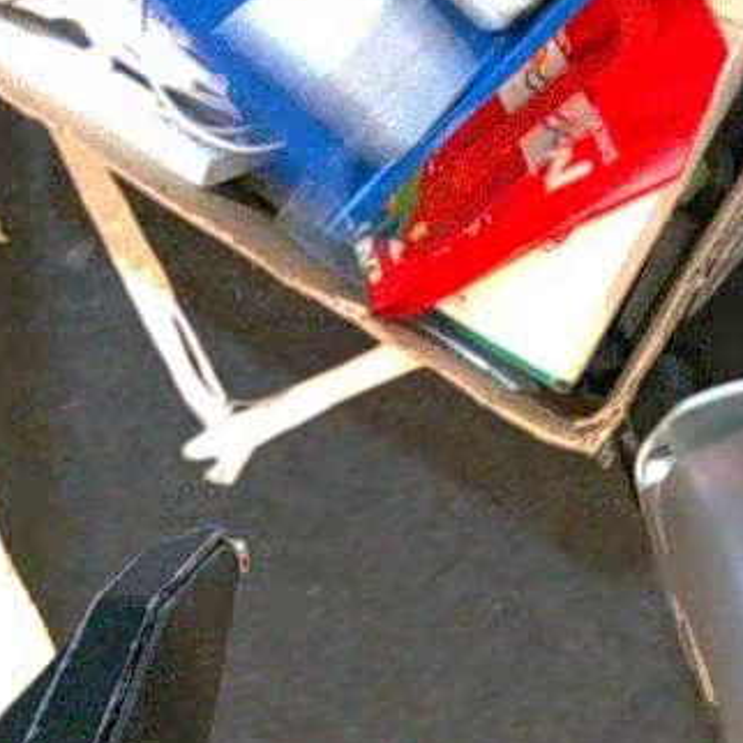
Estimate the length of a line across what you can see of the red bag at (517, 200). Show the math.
Physical span ≈ 19.5 cm
Edges: (398, 315), (711, 14)
Span in the image = √((711 − 398)² + (315 − 14)²) = 434 px
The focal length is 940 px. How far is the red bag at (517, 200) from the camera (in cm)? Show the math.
Depth = focal length × physical span ÷ span in the image = 940 × 19.5 ÷ 434 = 42.2 cm
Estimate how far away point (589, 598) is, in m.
0.629
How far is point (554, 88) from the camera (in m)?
0.429
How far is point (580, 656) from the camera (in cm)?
63.6
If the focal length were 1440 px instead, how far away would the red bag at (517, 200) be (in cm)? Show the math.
Depth = focal length × physical span ÷ span in the image = 1440 × 19.5 ÷ 434 = 64.7 cm
